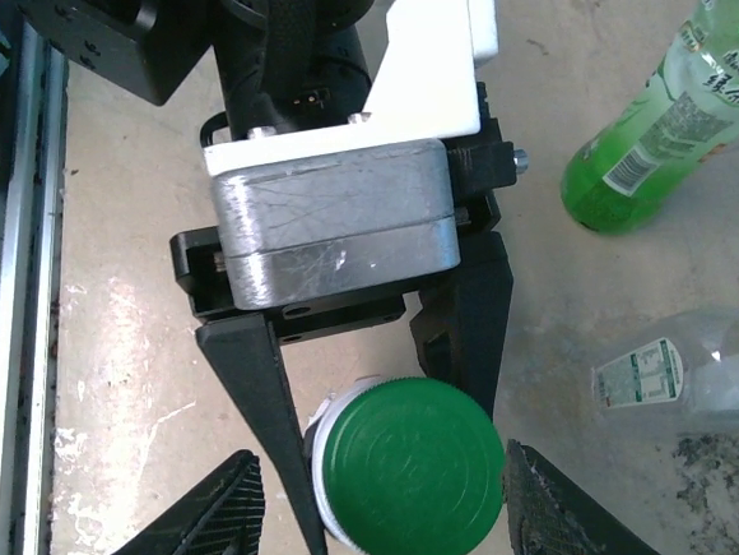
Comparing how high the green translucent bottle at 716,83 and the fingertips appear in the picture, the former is higher.
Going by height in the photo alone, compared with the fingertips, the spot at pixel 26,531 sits lower.
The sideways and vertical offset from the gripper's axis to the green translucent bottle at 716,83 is 6.0 inches to the right and 2.3 inches up.
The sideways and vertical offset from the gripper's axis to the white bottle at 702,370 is 5.8 inches to the right and 2.4 inches down.
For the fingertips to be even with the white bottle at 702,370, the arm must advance 4.7 inches.
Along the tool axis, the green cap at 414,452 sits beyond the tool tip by 0.3 inches.
